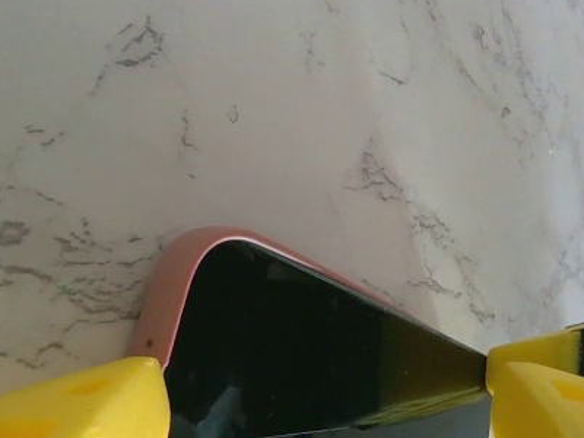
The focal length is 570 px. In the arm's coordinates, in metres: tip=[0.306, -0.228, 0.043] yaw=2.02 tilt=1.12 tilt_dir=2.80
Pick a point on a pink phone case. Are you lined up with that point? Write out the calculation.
Pink phone case: pixel (171, 291)
Where the gripper would land if lowered straight down: (221, 378)
Error right in the picture ≈ -0.011 m
Error up in the picture ≈ 0.016 m
Picture right, in the arm's axes = (cos(yaw), sin(yaw)) = (cos(2.02), sin(2.02)) = (-0.434, 0.901)
Picture up, in the arm's axes = (-sin(yaw), cos(yaw)) = (-0.901, -0.434)
Move = error right · picture right + error up · picture up = -0.011 · (-0.434, 0.901) + 0.016 · (-0.901, -0.434) = (-0.010, -0.017) m
New position = tip + move = (0.306, -0.228) + (-0.010, -0.017) = (0.296, -0.245) m
Length of the move = √((-0.010)² + (-0.017)²) = 0.01972 m
Lined up (within 0.02 m)? 0.01972 < 0.02, so yes
